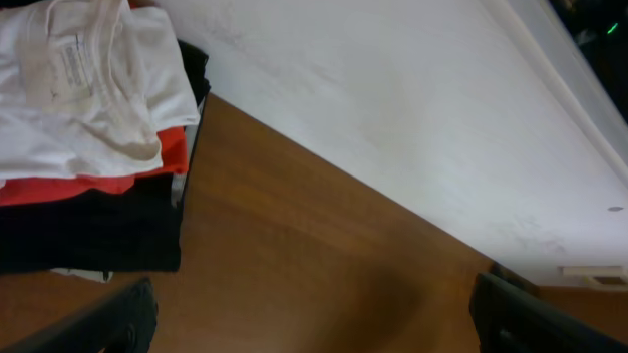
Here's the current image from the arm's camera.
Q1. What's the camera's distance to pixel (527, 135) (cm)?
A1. 44.0 centimetres

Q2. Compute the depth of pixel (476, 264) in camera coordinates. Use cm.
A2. 86.5 centimetres

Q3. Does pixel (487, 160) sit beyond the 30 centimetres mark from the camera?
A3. yep

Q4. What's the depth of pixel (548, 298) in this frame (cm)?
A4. 100.4 centimetres

